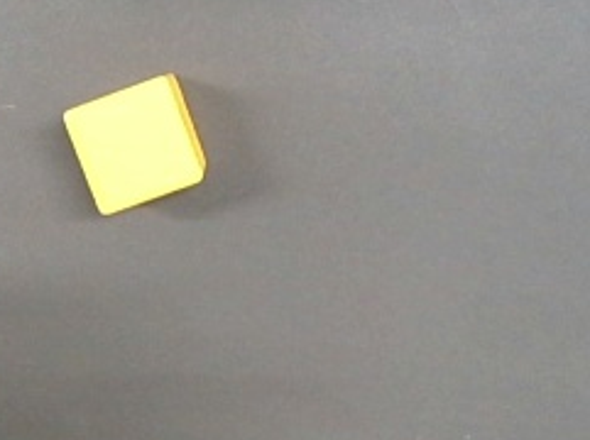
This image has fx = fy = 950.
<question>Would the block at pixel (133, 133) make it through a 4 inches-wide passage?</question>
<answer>yes</answer>
